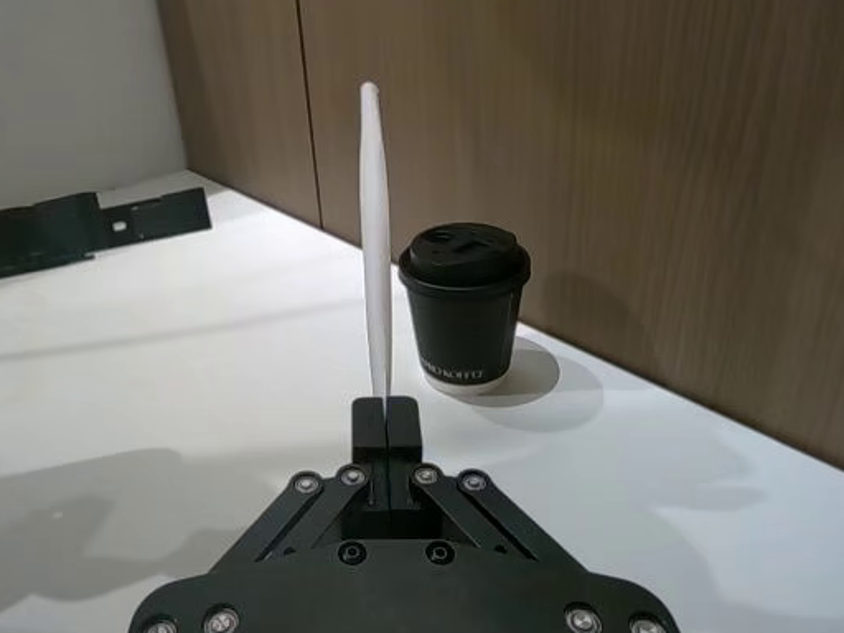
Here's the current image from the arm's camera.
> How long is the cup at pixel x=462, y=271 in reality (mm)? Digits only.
120
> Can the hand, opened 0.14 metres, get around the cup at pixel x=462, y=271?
Yes
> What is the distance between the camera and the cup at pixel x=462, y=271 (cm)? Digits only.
41.7
